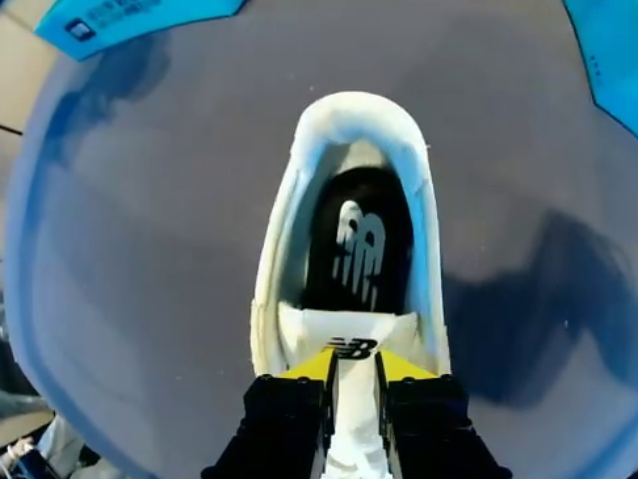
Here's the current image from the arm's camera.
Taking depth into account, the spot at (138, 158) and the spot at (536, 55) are 41.9 centimetres apart.
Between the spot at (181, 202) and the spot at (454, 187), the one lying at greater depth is the spot at (181, 202).
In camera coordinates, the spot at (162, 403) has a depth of 21.5 centimetres.
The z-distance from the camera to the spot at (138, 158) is 22.4 centimetres.
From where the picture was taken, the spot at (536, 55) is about 17.3 centimetres away.
